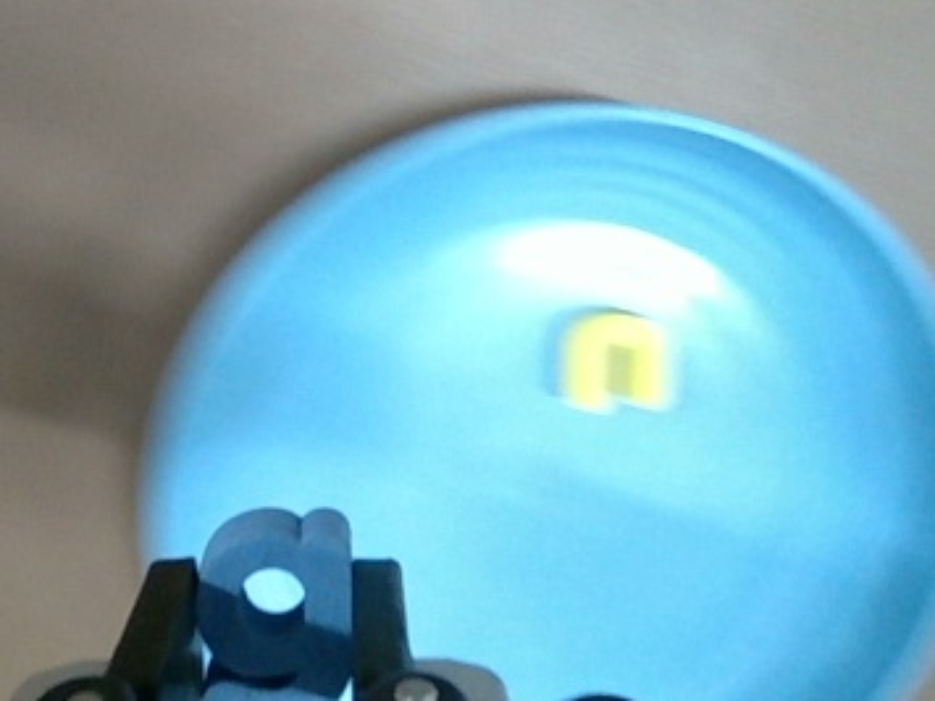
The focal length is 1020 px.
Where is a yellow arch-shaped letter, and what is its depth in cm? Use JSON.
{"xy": [613, 347], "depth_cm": 24.9}
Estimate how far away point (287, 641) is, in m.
0.14
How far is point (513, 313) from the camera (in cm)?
24.8
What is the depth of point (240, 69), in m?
0.24
